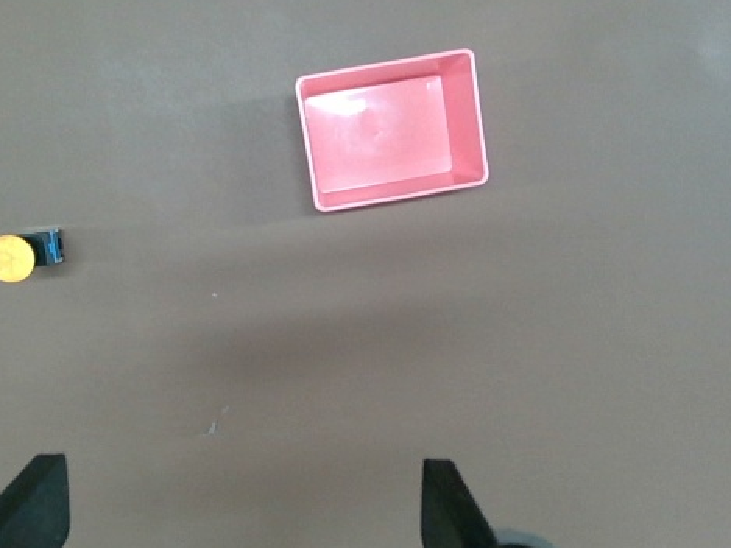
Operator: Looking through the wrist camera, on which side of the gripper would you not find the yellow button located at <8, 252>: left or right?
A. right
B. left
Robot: A.
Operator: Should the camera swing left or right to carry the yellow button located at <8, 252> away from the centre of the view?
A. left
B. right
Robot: B.
